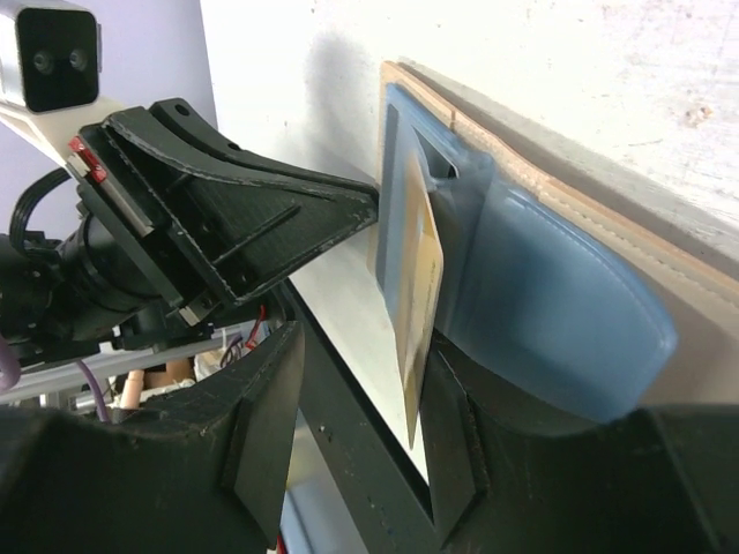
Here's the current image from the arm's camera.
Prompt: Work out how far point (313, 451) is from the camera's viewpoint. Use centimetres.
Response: 48 centimetres

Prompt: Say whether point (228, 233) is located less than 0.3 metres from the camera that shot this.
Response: yes

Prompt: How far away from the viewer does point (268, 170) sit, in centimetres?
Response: 21 centimetres

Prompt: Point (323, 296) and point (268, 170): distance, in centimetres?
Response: 14 centimetres

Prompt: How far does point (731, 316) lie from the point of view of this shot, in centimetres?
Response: 9 centimetres

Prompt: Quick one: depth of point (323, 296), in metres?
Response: 0.33 metres

